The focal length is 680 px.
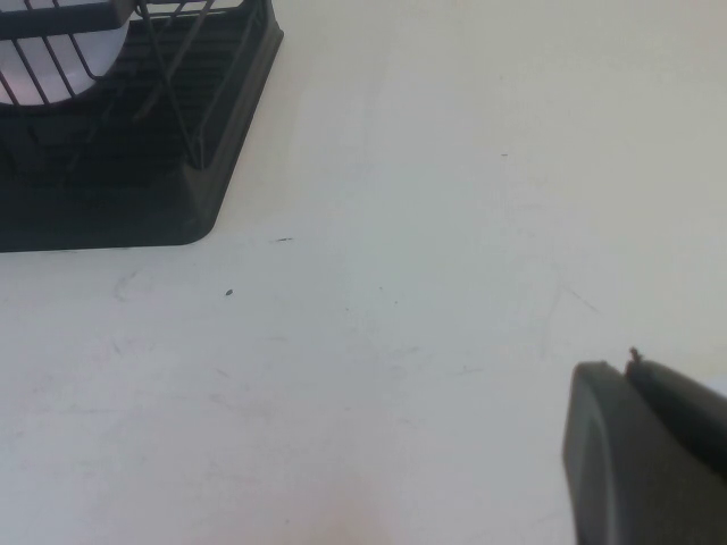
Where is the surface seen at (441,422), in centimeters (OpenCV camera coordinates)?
(3.5, 5.7, 27.5)

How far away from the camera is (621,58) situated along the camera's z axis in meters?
0.499

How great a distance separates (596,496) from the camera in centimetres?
10.0

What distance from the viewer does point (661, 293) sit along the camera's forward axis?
315 millimetres

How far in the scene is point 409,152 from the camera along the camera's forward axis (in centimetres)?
43.5

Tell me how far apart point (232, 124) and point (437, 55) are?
7.38 inches

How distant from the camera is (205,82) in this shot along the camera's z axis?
45.4 cm

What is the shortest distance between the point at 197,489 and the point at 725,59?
1.475 feet

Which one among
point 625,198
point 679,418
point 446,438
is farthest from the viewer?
point 625,198

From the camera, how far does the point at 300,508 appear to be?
254 mm

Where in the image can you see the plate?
(55, 43)

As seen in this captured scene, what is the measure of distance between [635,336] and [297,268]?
166 mm

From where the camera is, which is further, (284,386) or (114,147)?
(114,147)

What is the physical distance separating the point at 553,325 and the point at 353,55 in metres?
0.335

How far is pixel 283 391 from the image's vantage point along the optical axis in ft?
0.975

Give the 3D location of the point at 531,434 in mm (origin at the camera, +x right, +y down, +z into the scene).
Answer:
(68, 60, 267)

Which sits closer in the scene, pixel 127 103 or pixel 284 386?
pixel 284 386

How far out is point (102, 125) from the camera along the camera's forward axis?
16.44 inches
